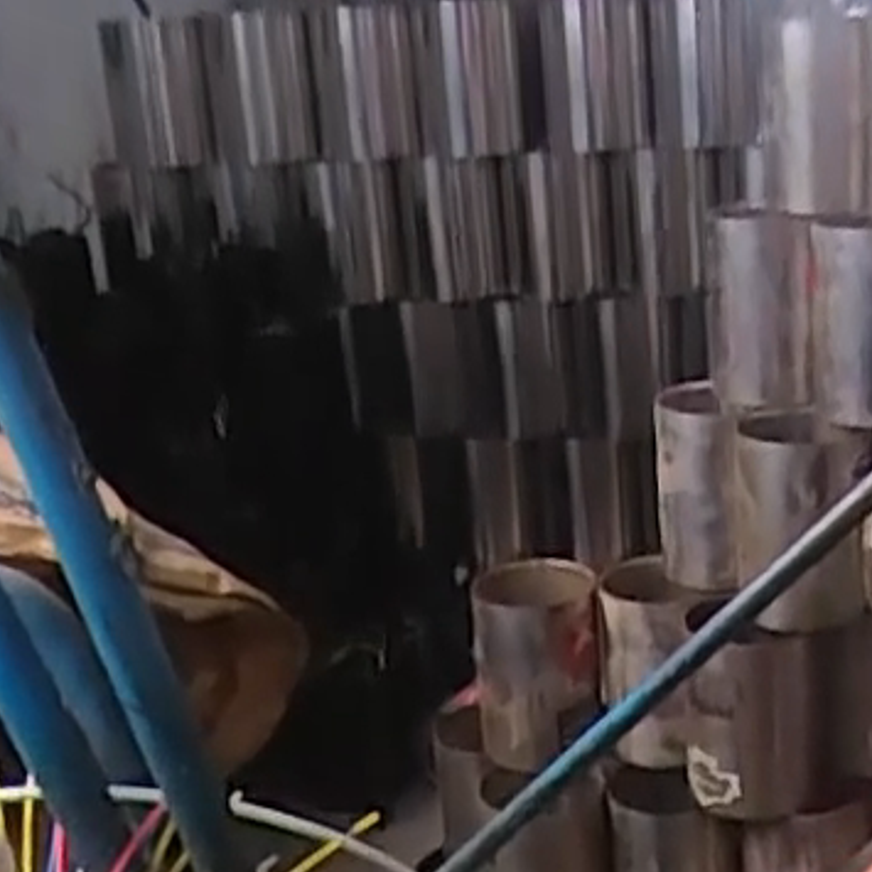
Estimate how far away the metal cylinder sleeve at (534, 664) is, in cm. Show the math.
Endpoints: (530, 558), (534, 772)
True span: about 16.0 cm
Apparent span = sqrt((534 - 530)^2 + (772 - 558)^2) = 214 px
Focal length: about 1480 px
Depth = focal length * true span / apparent span = 1480 * 16.0 / 214 = 110.7 cm
